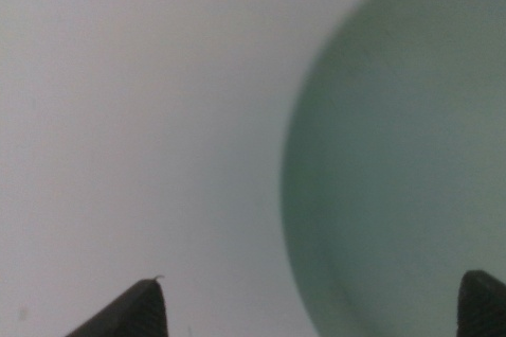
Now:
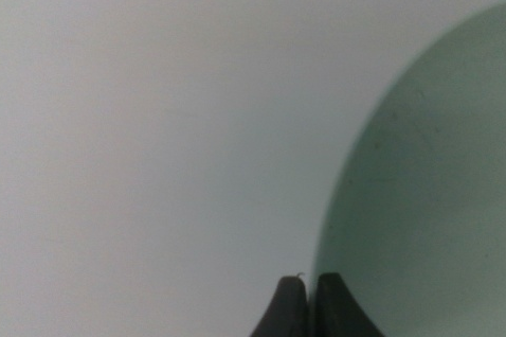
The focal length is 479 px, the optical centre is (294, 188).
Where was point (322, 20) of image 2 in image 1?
out of view
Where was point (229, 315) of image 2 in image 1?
out of view
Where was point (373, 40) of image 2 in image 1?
out of view
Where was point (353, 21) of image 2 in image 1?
out of view
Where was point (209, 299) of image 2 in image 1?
out of view
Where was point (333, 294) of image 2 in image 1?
on the gripper
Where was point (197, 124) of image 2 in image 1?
out of view
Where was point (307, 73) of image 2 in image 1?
out of view
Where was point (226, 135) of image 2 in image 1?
out of view
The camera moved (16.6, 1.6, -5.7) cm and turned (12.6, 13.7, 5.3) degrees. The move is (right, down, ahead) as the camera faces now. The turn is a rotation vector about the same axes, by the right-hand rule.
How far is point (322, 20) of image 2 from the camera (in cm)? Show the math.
Match in image 1: out of view, so can't triangulate
Depth ≈ 34.6 cm
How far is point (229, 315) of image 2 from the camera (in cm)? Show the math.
Match in image 1: out of view, so can't triangulate
Depth ≈ 27.3 cm
